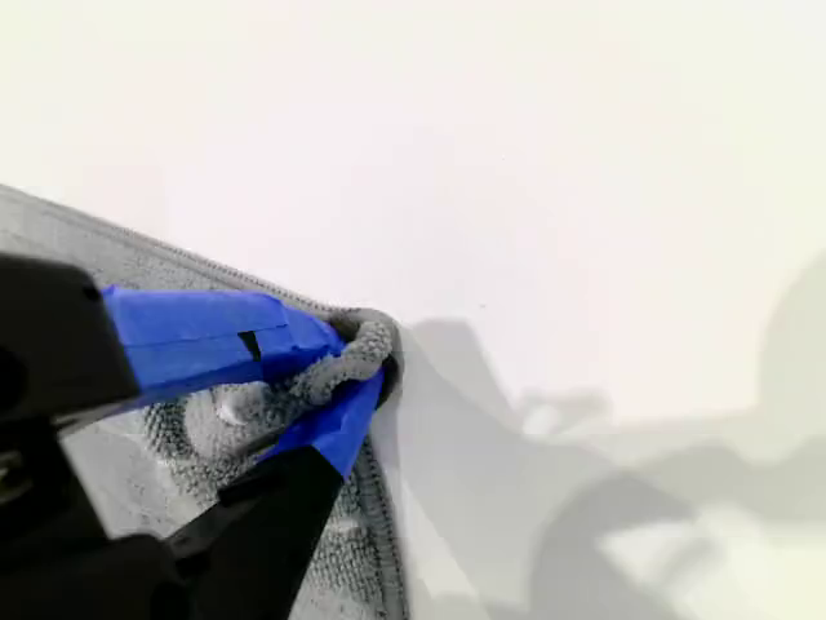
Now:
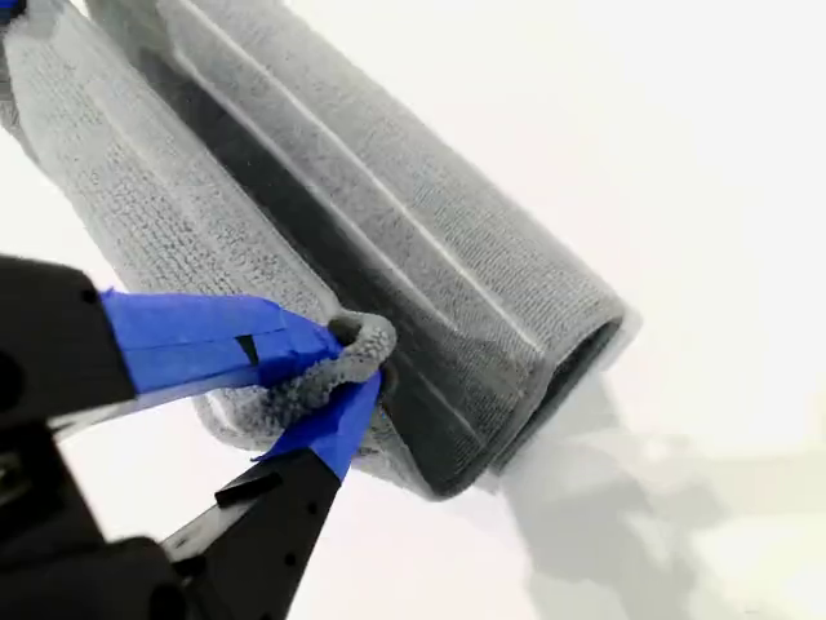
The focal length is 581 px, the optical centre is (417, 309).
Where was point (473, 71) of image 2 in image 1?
[415, 433]
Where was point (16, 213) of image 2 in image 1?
out of view
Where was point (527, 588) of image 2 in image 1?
out of view
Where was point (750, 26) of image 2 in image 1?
[787, 427]
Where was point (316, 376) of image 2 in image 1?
moved
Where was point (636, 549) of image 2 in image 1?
out of view
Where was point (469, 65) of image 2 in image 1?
[408, 425]
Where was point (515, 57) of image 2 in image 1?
[466, 423]
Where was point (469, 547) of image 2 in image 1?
out of view
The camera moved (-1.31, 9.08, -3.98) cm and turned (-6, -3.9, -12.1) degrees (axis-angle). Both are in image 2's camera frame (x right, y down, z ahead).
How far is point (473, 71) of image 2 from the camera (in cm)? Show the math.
Same point in image 1: (415, 433)
Lens distortion: small
With the camera's turn undone = (415, 433) rotated by (6, 3.9, 12.1) degrees = (435, 372)
Parallax in y = 372 − 71 = 301 px
Pixels from centre = 372 − 309 = 63 px
Depth = (focal length × move down − pixels from centre × move ahead) ÷ parallax = (581 × 9.08 − 63 × (-3.98)) ÷ 301 = (5275.48 − (-250.74)) ÷ 301 = 5526.22 ÷ 301 = 18.4 cm
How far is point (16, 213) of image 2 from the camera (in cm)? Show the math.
Same point in image 1: out of view, so can't triangulate
Estimated depth ≈ 40.3 cm
